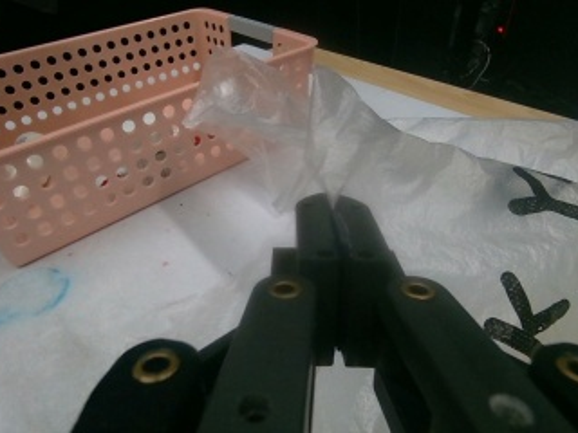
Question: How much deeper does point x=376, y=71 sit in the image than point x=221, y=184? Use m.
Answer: 0.193 m.

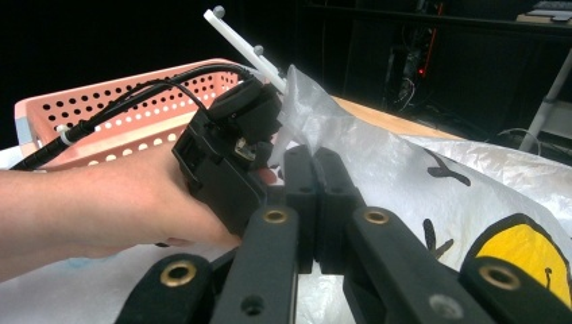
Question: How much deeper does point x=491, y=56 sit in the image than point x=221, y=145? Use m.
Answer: 1.272 m.

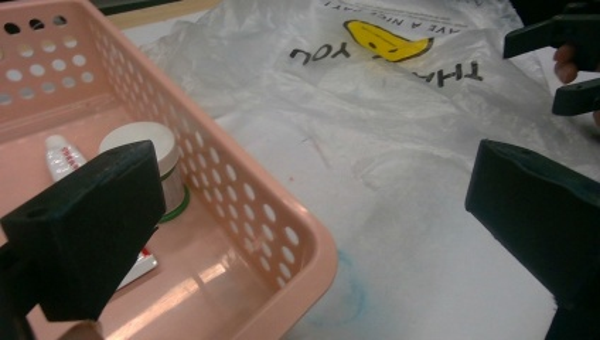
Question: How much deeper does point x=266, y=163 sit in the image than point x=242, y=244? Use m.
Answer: 0.065 m.

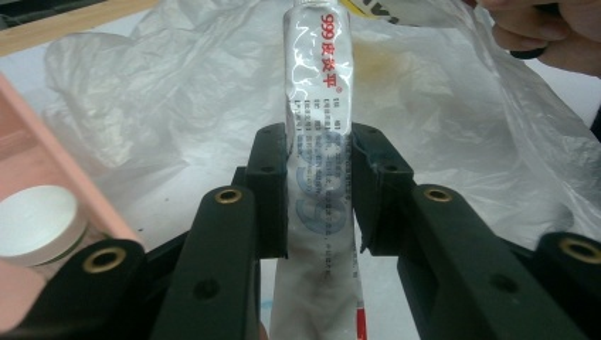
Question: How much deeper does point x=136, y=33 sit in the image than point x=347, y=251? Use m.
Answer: 0.254 m.

